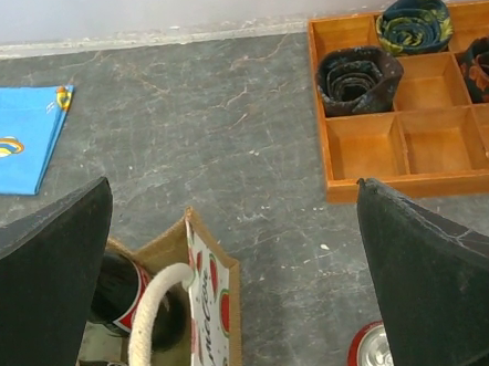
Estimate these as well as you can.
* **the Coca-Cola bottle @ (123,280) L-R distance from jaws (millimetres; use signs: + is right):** -83
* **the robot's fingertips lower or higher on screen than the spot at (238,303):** higher
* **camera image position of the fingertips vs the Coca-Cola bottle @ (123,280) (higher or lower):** higher
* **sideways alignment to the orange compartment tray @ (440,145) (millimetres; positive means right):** 247
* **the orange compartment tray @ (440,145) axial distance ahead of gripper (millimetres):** 242
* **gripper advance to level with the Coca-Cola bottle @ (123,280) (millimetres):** 43
